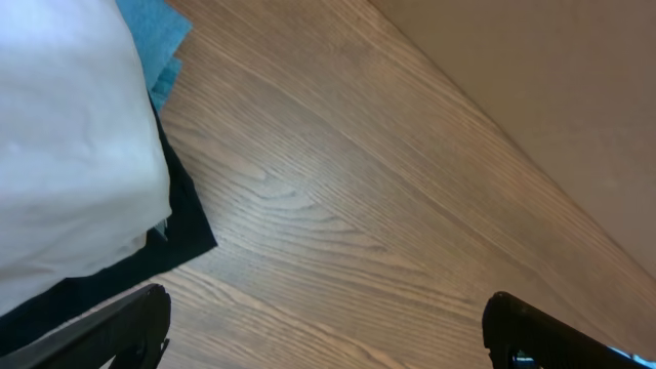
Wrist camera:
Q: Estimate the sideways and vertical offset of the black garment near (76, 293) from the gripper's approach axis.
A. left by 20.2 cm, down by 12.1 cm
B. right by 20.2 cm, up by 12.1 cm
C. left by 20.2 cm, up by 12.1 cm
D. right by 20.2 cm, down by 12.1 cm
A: A
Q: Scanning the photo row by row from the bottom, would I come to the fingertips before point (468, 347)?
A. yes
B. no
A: B
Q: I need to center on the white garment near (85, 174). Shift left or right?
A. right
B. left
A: B
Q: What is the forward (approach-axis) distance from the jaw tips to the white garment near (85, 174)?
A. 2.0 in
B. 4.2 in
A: B
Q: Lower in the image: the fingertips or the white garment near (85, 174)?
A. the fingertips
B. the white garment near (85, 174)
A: A
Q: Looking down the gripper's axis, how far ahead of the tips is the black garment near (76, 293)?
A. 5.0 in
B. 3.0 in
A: A
